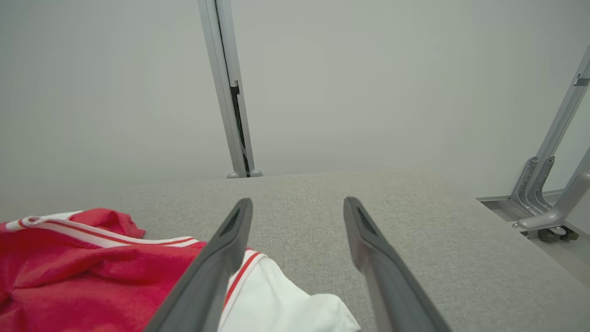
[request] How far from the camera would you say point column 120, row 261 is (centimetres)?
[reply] About 19.1 cm.
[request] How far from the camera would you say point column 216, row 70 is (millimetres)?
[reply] Around 554 mm.
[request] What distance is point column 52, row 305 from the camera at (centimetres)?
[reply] 16.5 cm from the camera.
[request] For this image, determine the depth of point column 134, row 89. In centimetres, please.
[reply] Looks like 55.9 cm.
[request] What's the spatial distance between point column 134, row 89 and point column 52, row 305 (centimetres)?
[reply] Around 53.6 cm.
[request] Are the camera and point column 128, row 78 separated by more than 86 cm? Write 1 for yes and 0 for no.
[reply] 0
